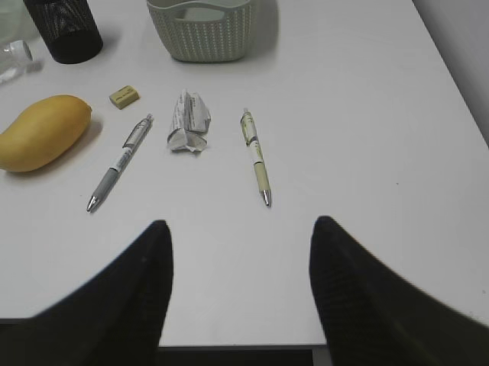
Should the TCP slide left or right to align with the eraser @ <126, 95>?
Looks like left.
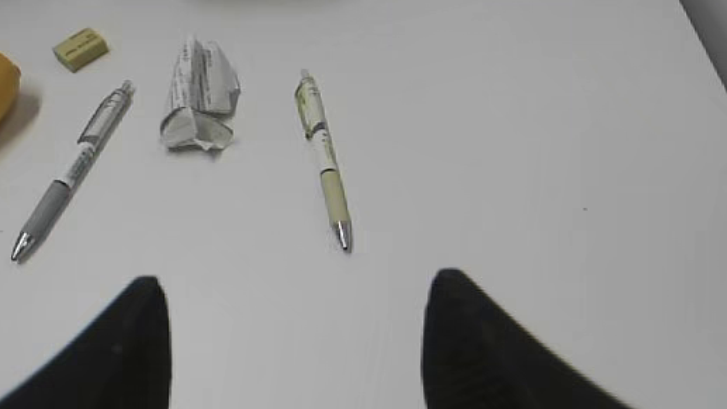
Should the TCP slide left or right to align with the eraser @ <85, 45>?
Looks like left.
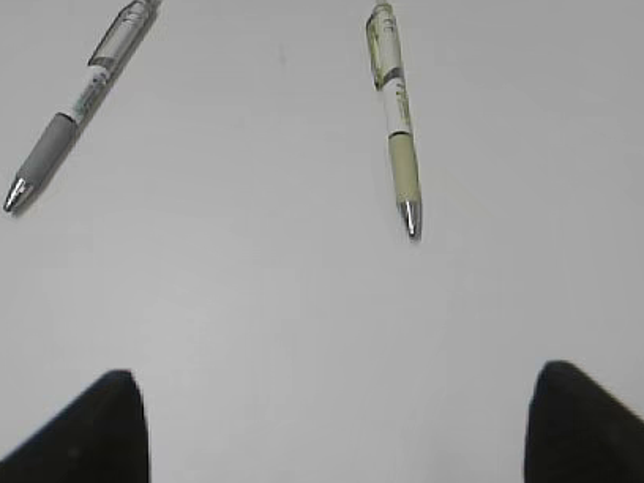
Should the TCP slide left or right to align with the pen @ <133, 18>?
Looks like left.
